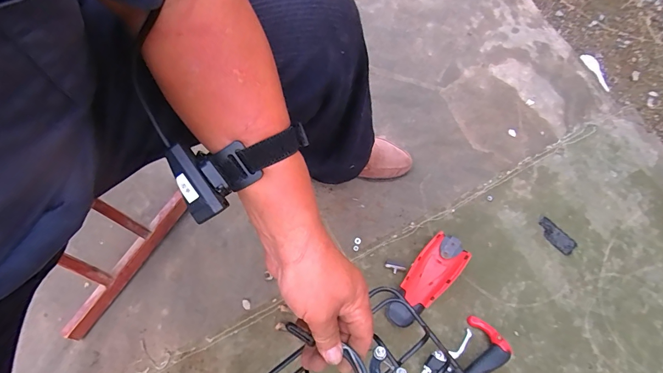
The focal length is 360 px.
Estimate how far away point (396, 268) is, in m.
0.72
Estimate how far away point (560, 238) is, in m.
0.75
